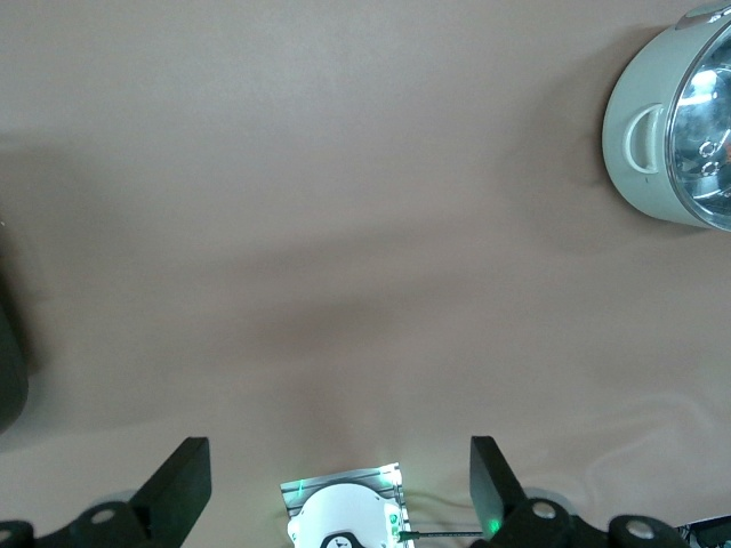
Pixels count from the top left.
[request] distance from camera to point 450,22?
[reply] 52 cm
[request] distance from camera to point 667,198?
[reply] 50 cm
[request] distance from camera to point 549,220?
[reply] 60 cm
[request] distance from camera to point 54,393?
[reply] 62 cm
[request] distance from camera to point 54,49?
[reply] 49 cm
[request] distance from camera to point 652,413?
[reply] 72 cm
